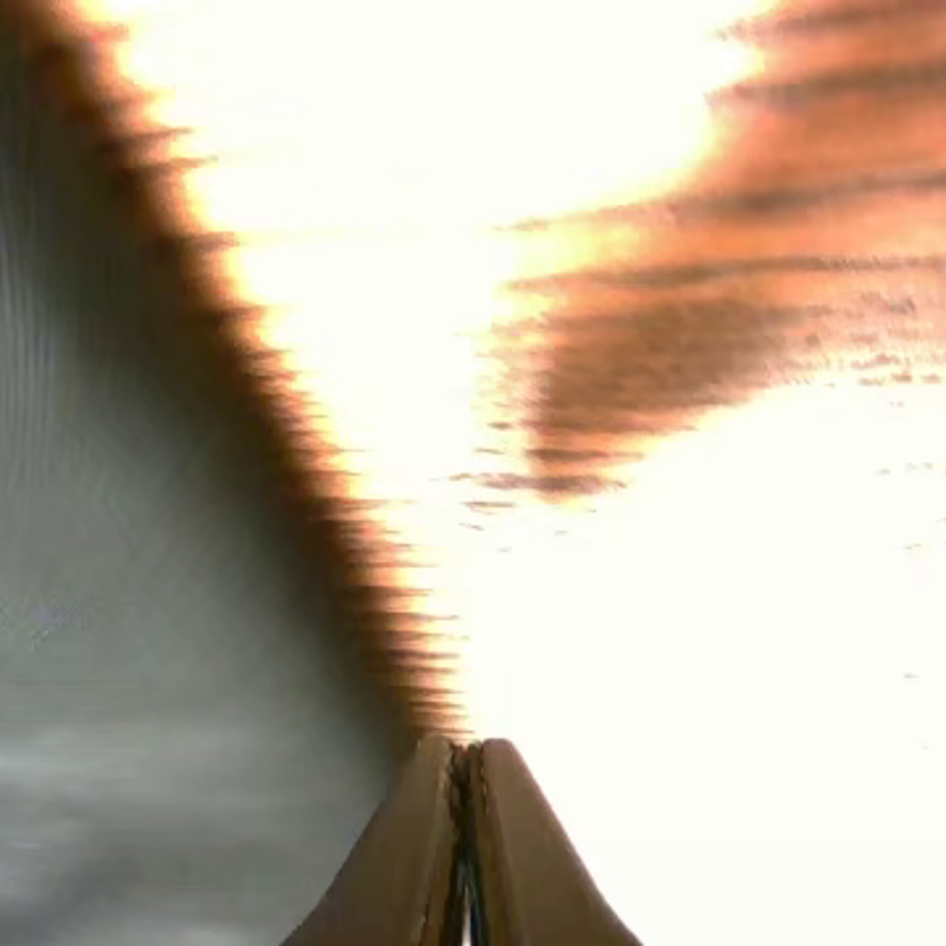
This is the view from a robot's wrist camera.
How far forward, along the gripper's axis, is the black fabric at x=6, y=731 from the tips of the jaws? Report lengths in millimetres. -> Still 47 mm.
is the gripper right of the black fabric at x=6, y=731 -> Yes
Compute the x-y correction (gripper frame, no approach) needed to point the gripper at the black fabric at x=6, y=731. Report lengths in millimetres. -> The gripper should go 83 mm to the left and 36 mm down.
